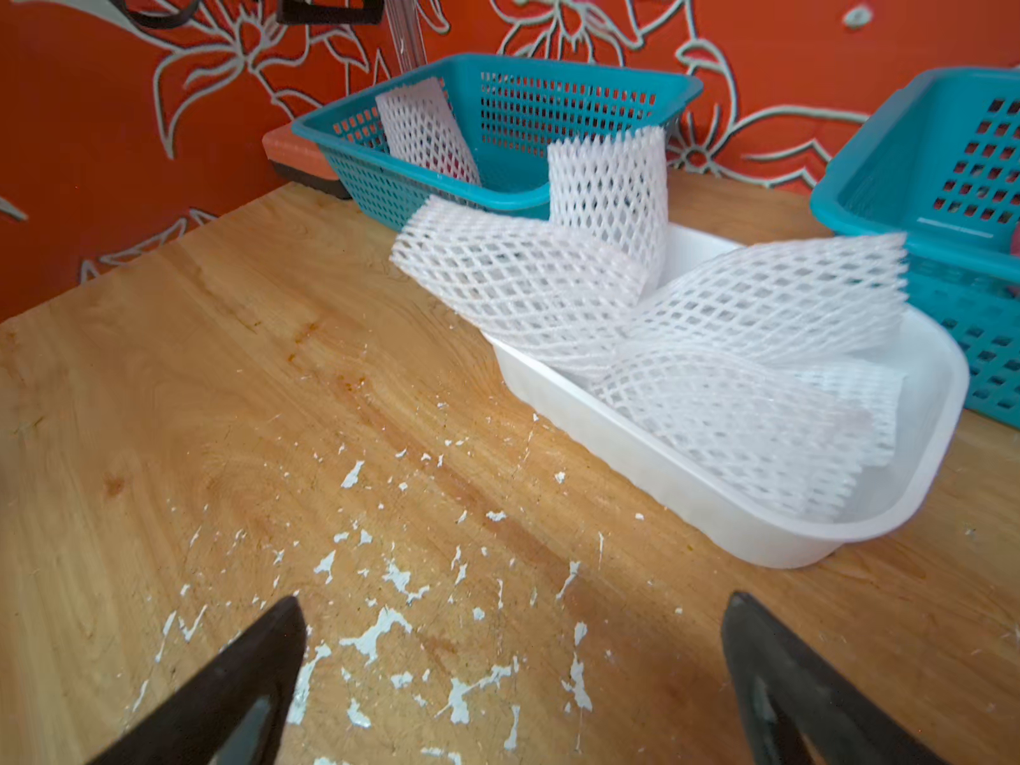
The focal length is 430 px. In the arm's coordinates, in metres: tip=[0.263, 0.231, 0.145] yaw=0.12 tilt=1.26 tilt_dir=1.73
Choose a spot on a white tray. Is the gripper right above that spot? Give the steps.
White tray: pixel (773, 540)
Going straight down, the gripper lands at: (548, 729)
Offset right in the picture ~ 0.100 m
Offset up in the picture ~ 0.051 m
Picture right, in the arm's axes = (cos(yaw), sin(yaw)) = (cos(0.12), sin(0.12)) = (0.993, 0.120)
Picture up, in the arm's axes = (-sin(yaw), cos(yaw)) = (-0.120, 0.993)
Move = offset right * picture right + offset up * picture up = 0.100 * (0.993, 0.120) + 0.051 * (-0.120, 0.993) = (0.093, 0.063) m
Goal = tip + move = (0.263, 0.231) + (0.093, 0.063) = (0.356, 0.294) m
Length of the move = sqrt(0.093**2 + 0.063**2) = 0.112 m
Lined up (within 0.02 m)? 0.112 >= 0.02, so no
